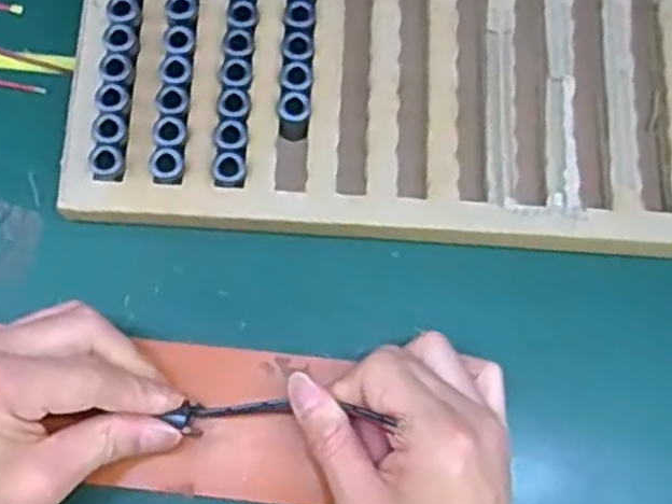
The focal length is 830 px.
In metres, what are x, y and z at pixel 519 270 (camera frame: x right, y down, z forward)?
(0.095, 0.010, 0.438)

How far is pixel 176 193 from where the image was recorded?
0.419 metres

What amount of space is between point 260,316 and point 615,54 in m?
0.233

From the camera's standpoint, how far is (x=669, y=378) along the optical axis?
44.1 cm

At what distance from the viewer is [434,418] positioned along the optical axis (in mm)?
340

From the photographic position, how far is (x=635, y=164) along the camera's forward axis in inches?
17.16

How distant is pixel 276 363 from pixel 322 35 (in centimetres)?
17.3

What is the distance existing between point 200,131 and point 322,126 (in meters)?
0.063

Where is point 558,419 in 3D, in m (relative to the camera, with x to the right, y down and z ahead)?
(0.115, 0.087, 0.444)

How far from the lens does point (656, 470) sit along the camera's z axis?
439mm

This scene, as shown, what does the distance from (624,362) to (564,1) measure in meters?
0.195

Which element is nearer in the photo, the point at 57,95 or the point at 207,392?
the point at 207,392

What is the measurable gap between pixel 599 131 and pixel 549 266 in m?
0.076

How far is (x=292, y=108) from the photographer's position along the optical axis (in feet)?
1.394

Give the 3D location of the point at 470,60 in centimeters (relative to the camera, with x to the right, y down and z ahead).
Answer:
(7.4, -10.6, 46.6)

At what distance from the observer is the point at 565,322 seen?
442 millimetres

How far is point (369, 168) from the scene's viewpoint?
1.403 ft

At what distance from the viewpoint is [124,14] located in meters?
0.434

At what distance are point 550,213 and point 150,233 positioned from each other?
20.5 cm
